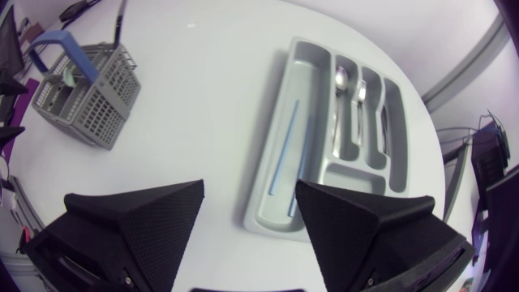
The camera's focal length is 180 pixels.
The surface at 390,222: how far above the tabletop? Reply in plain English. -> The surface at 390,222 is 23.1 cm above the tabletop.
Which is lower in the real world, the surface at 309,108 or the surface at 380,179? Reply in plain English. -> Of the surface at 309,108 and the surface at 380,179, the surface at 309,108 is lower.
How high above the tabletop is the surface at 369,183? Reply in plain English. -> The surface at 369,183 is 1.8 cm above the tabletop.
